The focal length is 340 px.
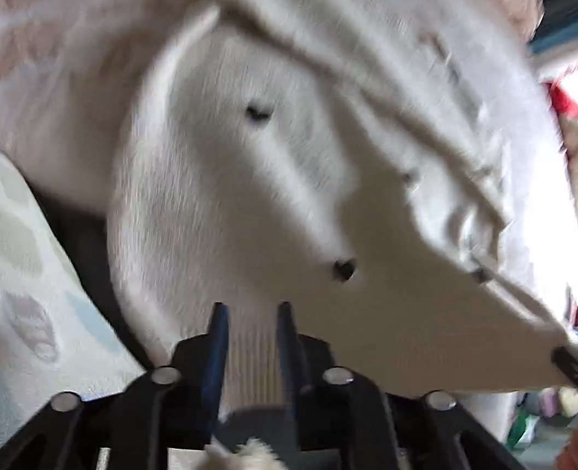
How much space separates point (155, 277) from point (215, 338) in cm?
11.0

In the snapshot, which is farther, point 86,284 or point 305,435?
point 86,284

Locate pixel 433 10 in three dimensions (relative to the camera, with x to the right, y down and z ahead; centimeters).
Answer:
(29.8, -43.3, 50.8)

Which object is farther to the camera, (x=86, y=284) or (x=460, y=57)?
(x=460, y=57)

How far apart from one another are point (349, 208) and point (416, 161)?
0.127m

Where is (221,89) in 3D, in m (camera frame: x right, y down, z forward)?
(-0.048, -0.107, 0.227)

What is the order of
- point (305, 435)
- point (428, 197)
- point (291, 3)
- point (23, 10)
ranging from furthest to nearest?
point (428, 197), point (291, 3), point (23, 10), point (305, 435)

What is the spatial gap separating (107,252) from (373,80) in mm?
312

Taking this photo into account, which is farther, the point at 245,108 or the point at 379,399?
the point at 245,108

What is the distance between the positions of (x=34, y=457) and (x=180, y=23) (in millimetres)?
274

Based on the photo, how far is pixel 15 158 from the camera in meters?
0.150

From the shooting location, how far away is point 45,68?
0.166 m

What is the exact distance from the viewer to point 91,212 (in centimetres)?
17.7

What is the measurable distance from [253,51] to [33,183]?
0.197 meters

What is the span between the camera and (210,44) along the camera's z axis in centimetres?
22.6

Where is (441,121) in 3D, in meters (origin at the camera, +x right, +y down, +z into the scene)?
(0.209, -0.149, 0.403)

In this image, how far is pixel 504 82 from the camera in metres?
0.685

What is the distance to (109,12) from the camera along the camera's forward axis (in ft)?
0.626

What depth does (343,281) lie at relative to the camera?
264mm

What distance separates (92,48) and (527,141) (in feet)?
3.086

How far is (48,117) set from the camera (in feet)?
0.547

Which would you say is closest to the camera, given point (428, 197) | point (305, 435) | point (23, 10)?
point (305, 435)

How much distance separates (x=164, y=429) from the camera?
6.1cm
